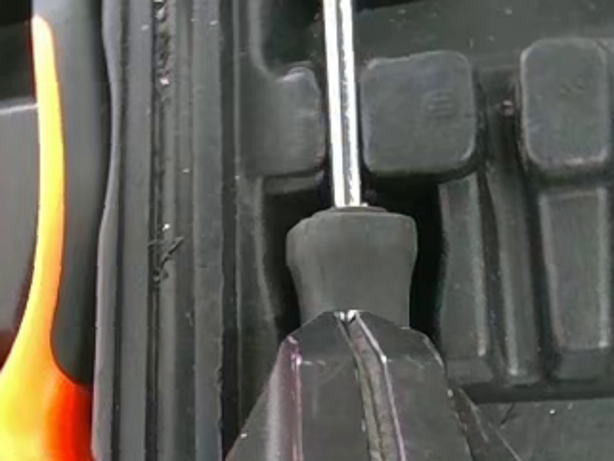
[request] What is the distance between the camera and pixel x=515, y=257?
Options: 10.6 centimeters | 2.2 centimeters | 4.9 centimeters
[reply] 10.6 centimeters
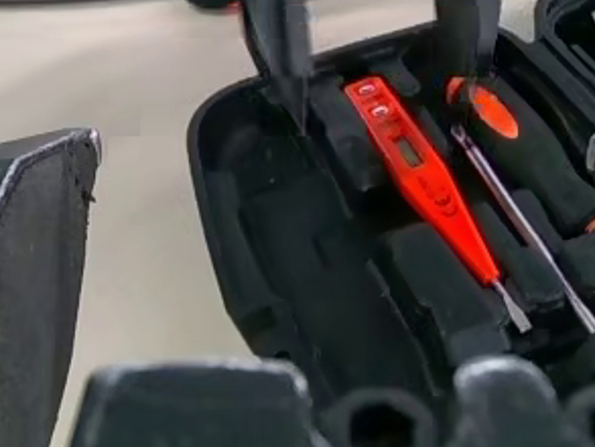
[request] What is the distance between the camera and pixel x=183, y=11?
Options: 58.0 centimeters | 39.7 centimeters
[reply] 39.7 centimeters
